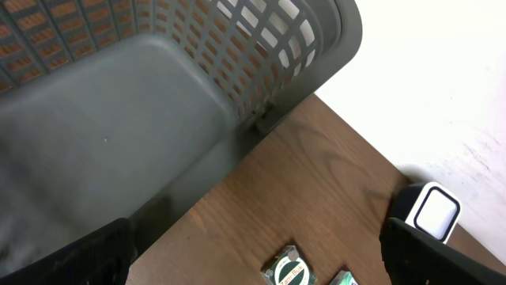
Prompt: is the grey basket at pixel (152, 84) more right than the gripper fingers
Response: Nope.

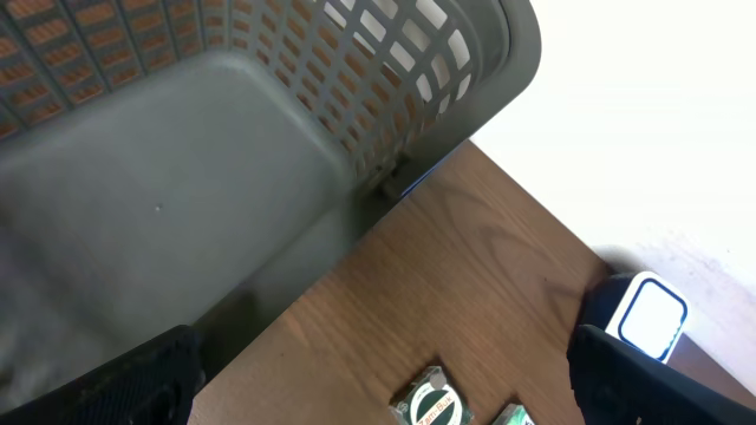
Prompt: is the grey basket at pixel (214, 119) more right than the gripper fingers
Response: Nope.

